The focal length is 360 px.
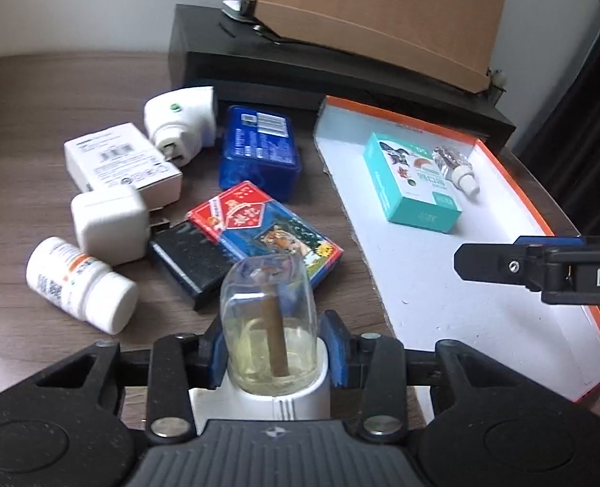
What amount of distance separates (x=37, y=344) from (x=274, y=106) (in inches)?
13.63

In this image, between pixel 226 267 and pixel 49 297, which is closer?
pixel 49 297

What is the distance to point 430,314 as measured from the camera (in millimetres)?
252

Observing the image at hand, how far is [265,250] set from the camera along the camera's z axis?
0.722 feet

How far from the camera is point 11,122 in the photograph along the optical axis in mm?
242

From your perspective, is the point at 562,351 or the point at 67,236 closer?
the point at 67,236

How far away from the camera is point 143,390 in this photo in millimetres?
153

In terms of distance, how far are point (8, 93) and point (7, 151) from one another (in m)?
0.122

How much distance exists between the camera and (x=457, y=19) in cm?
40.0

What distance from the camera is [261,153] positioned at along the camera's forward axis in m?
0.262

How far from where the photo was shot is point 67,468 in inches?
1.63

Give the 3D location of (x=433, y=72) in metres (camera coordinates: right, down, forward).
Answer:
(0.184, -0.230, 0.423)

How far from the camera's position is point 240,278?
0.132 meters

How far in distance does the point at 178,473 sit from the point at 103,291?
12.9 centimetres

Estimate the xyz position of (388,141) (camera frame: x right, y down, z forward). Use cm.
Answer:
(9.0, -10.3, 34.6)

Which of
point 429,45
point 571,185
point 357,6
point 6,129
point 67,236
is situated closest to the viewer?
point 67,236

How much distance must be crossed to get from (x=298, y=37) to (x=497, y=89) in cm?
47.6

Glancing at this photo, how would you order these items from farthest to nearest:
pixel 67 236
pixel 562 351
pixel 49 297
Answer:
pixel 562 351, pixel 67 236, pixel 49 297

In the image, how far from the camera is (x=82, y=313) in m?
0.150

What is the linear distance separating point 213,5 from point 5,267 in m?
0.425

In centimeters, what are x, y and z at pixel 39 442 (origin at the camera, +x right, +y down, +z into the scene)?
(-4.6, 3.7, 4.5)

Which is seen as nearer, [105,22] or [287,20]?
[287,20]

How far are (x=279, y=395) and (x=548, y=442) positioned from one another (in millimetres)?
84
